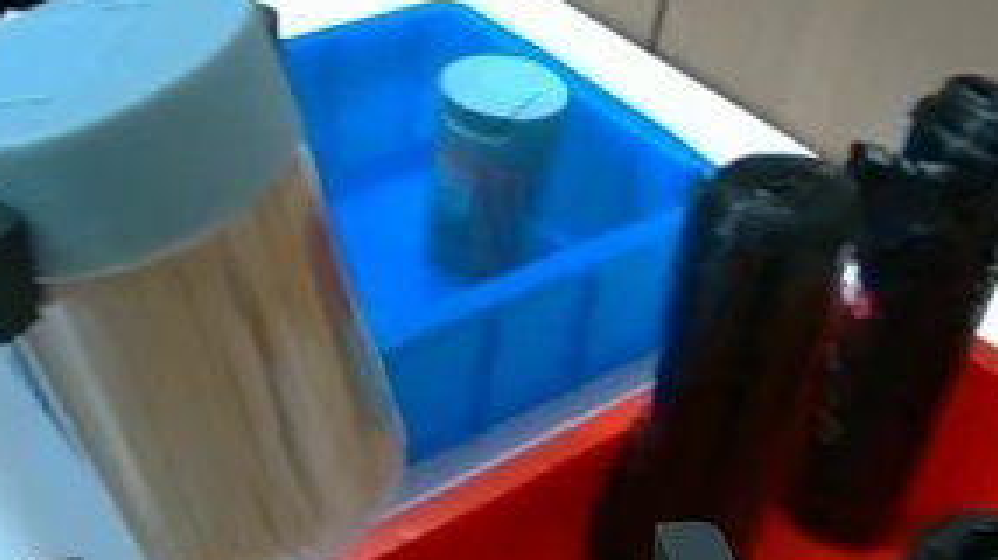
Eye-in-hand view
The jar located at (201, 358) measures 4.5 centimetres across.
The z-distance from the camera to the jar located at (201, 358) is 18.1 centimetres.
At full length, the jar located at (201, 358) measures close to 8.9 centimetres.
